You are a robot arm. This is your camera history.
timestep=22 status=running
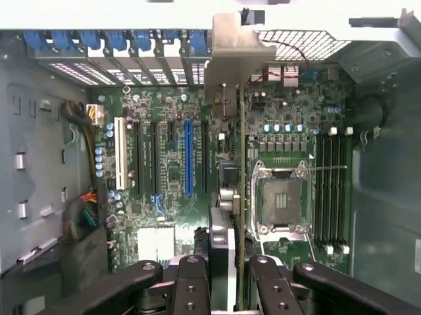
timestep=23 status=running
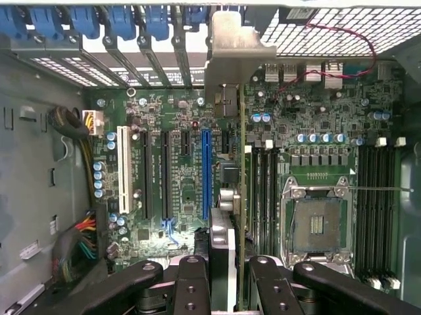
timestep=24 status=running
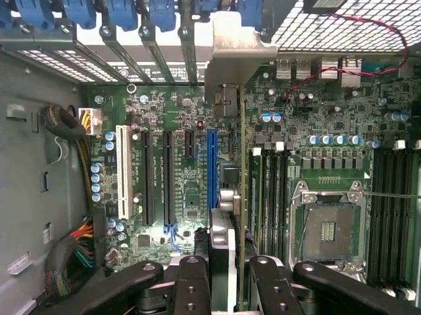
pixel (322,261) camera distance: 25.7 centimeters.
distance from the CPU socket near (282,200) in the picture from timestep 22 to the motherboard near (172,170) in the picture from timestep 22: 14.3 centimeters.
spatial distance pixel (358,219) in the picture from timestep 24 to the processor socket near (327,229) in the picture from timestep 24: 3.4 centimeters.
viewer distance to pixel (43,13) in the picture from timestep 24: 12.1 centimeters.
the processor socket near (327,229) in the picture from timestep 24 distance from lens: 25.7 centimeters.
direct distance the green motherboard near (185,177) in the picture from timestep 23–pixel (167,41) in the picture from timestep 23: 14.4 centimeters.
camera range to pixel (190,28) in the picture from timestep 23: 15.2 centimeters.
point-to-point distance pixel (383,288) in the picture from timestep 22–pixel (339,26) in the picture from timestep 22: 26.5 centimeters.
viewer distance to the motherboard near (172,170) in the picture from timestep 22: 32.1 centimeters.
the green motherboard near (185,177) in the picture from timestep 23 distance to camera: 26.6 centimeters.
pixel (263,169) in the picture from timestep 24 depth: 24.7 centimeters.
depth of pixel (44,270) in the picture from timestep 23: 19.2 centimeters.
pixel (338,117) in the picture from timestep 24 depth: 24.9 centimeters.
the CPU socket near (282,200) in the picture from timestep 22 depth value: 32.6 centimeters.
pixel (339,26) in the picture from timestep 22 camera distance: 18.3 centimeters.
